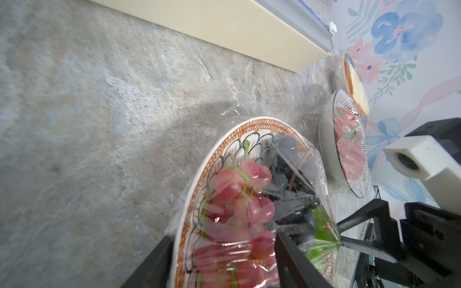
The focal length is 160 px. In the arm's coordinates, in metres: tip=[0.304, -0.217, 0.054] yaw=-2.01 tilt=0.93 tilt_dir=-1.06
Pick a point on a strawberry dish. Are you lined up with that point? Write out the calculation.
Strawberry dish: at (325, 144)
Going straight down, the gripper lands at: (222, 235)
Offset right in the picture ≈ 0.234 m
Offset up in the picture ≈ 0.094 m
Picture right, in the arm's axes = (cos(yaw), sin(yaw)) = (cos(-2.01), sin(-2.01)) = (-0.425, -0.905)
Picture up, in the arm's axes = (-sin(yaw), cos(yaw)) = (0.905, -0.425)
Move = offset right × picture right + offset up × picture up = 0.234 × (-0.425, -0.905) + 0.094 × (0.905, -0.425) = (-0.014, -0.252) m
Goal = tip + move = (0.304, -0.217) + (-0.014, -0.252) = (0.290, -0.469) m
Length of the move = √((-0.014)² + (-0.252)²) = 0.252 m
Lined up (within 0.02 m)? 0.252 ≥ 0.02, so no
